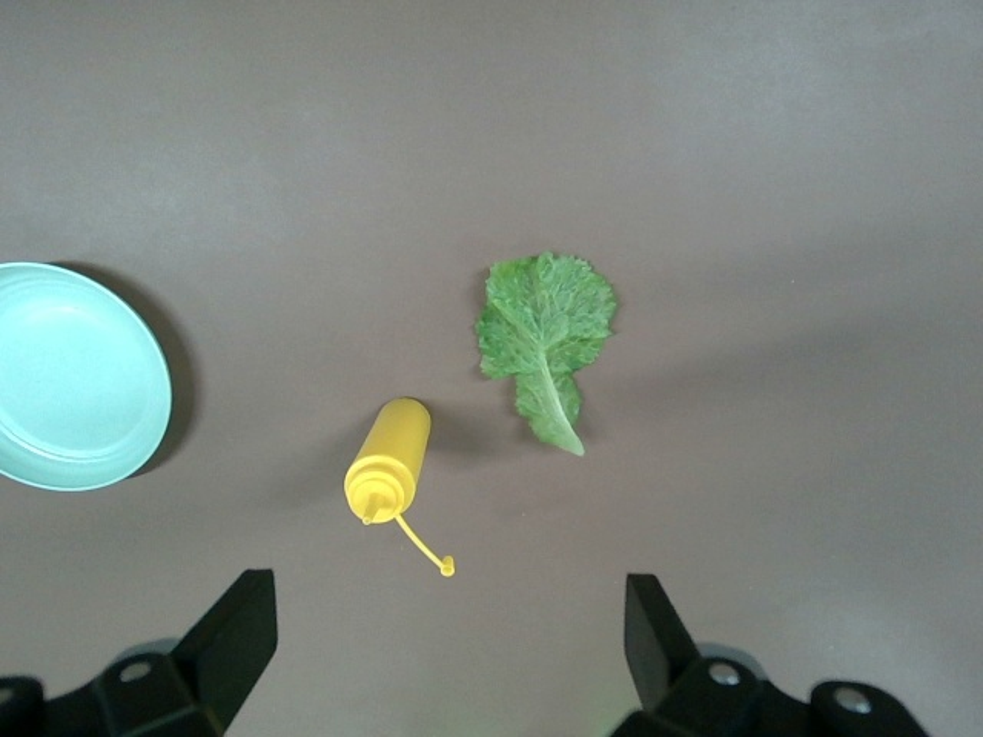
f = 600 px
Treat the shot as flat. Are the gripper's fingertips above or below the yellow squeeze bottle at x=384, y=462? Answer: below
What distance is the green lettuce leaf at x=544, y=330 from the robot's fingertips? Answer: ~34.4 cm
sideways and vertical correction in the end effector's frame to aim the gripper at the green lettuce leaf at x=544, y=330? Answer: right: 5.4 cm, then up: 5.4 cm
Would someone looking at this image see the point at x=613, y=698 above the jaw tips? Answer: no
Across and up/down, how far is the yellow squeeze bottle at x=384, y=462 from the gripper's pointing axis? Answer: left: 6.1 cm, then down: 2.8 cm
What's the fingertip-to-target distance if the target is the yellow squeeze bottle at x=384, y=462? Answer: ~24.0 cm
